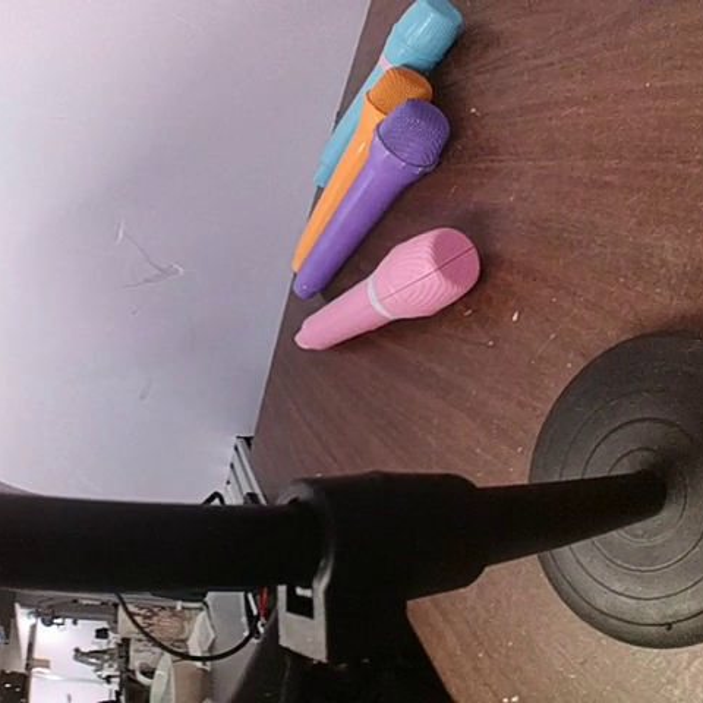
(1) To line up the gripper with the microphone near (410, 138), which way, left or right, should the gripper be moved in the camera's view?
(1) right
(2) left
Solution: 1
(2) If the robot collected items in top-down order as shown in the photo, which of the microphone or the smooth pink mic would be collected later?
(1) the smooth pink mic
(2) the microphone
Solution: 1
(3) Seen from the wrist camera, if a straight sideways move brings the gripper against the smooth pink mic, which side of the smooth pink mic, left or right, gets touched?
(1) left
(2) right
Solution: 1
